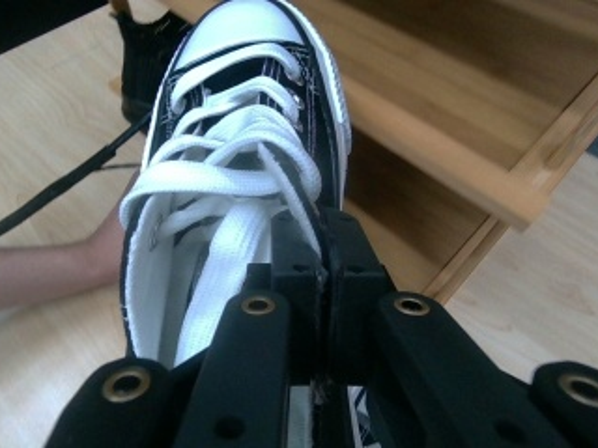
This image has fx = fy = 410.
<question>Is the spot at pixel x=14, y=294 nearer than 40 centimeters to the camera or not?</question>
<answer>yes</answer>
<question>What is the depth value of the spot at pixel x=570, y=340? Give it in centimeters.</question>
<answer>~35.7 centimeters</answer>
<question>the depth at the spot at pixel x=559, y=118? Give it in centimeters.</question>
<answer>~22.5 centimeters</answer>
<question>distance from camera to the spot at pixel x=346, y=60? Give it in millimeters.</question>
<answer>~253 millimeters</answer>
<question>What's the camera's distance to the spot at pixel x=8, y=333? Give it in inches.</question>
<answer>~13.0 inches</answer>
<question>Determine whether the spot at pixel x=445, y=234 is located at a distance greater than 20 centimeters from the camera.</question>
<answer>yes</answer>
